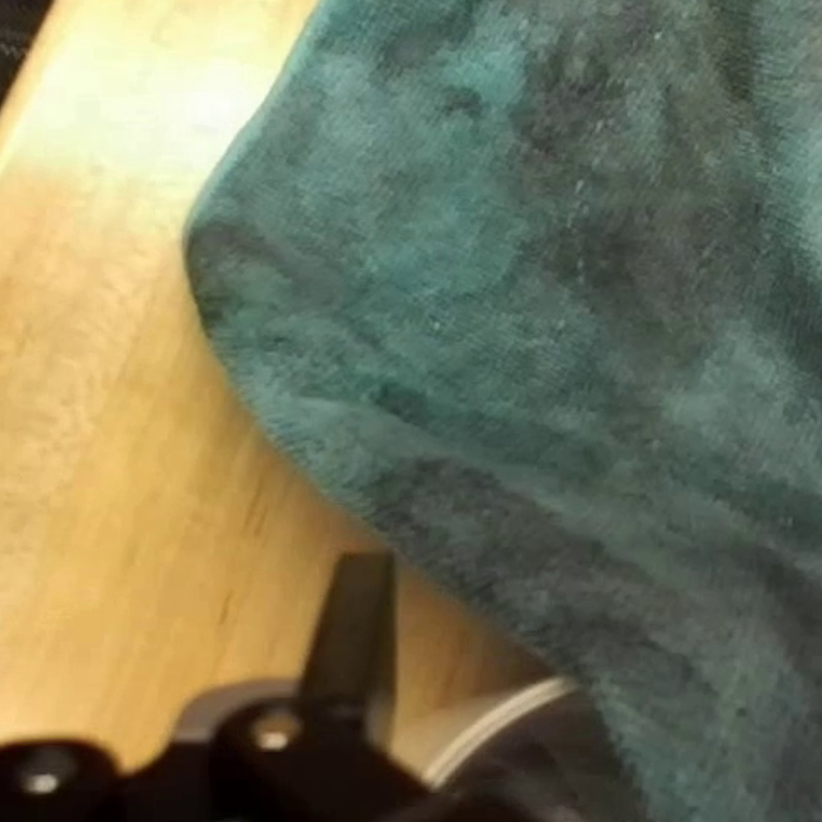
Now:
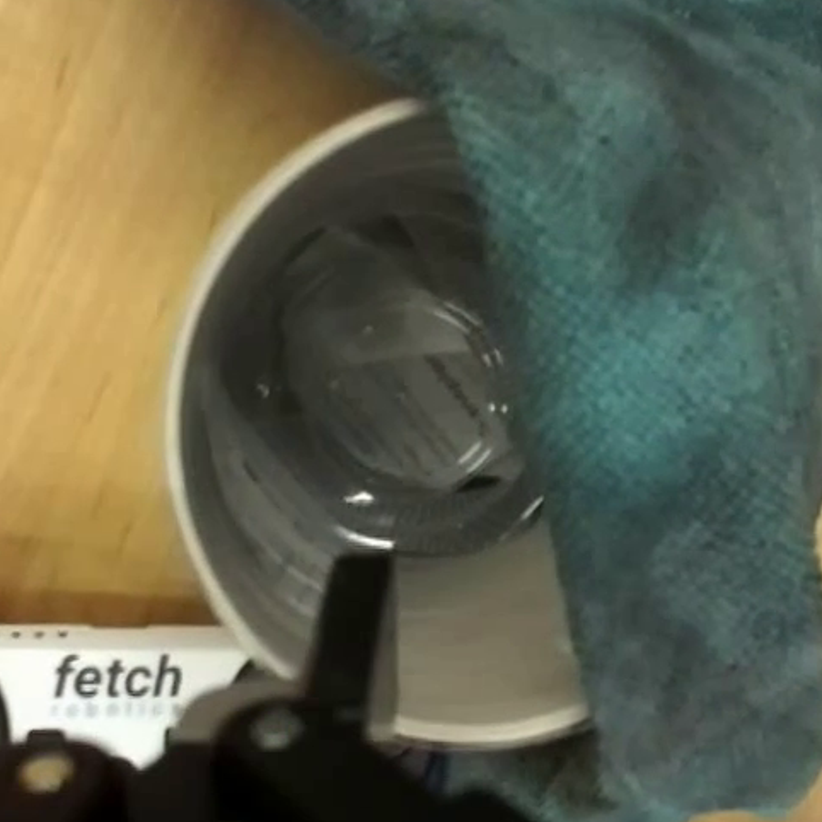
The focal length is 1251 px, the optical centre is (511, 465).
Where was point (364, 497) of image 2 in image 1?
out of view
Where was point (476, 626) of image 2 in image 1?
out of view
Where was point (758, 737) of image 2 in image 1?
out of view
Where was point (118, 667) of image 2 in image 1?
out of view
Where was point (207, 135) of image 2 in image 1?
hidden
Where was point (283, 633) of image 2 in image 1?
out of view
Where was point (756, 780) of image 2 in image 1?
out of view
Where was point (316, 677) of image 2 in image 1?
on the gripper
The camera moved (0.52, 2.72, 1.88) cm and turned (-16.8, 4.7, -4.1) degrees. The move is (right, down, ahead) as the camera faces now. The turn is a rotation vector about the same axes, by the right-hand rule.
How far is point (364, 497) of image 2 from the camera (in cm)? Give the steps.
Same point in image 1: out of view, so can't triangulate
Depth by eye ≈ 27.0 cm
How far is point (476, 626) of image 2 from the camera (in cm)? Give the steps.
Same point in image 1: out of view, so can't triangulate
Depth by eye ≈ 22.5 cm
